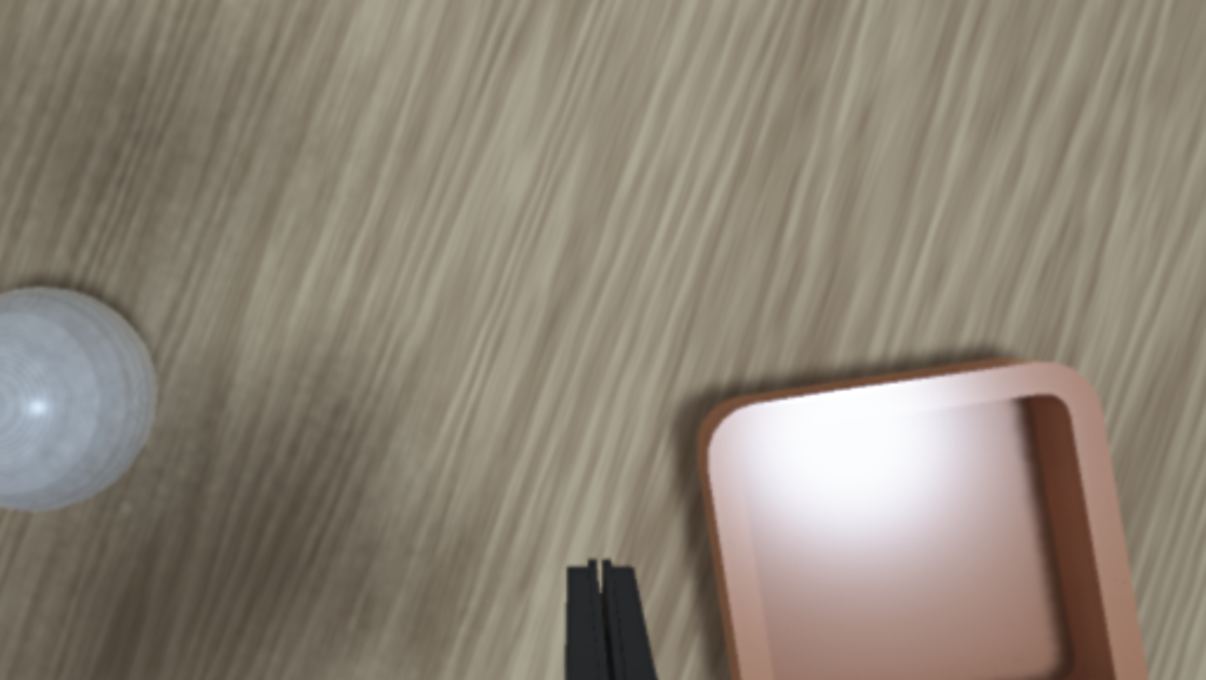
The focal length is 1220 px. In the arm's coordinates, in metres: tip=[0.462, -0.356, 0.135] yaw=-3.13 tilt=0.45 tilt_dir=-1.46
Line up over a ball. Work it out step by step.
Ball: at (36, 398)
Spot straight below the gripper: (582, 436)
Gap right in the image ≈ -0.125 m
Gap up in the image ≈ 0.013 m
Image right, in the arm's axes = (cos(yaw), sin(yaw)) = (cos(-3.13), sin(-3.13)) = (-1.000, -0.012)
Image up, in the arm's axes = (-sin(yaw), cos(yaw)) = (0.012, -1.000)
Move = gap right * image right + gap up * image up = -0.125 * (-1.000, -0.012) + 0.013 * (0.012, -1.000) = (0.125, -0.011) m
New position = tip + move = (0.462, -0.356) + (0.125, -0.011) = (0.587, -0.367) m
Length of the move = sqrt(0.125^2 + (-0.011)^2) = 0.125 m
Lined up before the move (within 0.02 m)? 0.125 >= 0.02, so no
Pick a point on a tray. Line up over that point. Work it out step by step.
Tray: at (922, 570)
Spot straight below the gripper: (582, 436)
Gap right in the image ≈ 0.090 m
Gap up in the image ≈ -0.035 m
Image right, in the arm's axes = (cos(yaw), sin(yaw)) = (cos(-3.13), sin(-3.13)) = (-1.000, -0.012)
Image up, in the arm's axes = (-sin(yaw), cos(yaw)) = (0.012, -1.000)
Move = gap right * image right + gap up * image up = 0.090 * (-1.000, -0.012) + (-0.035) * (0.012, -1.000) = (-0.090, 0.034) m
New position = tip + move = (0.462, -0.356) + (-0.090, 0.034) = (0.372, -0.322) m
Length of the move = sqrt((-0.090)^2 + 0.034^2) = 0.096 m
Lined up before the move (within 0.02 m)? 0.096 >= 0.02, so no
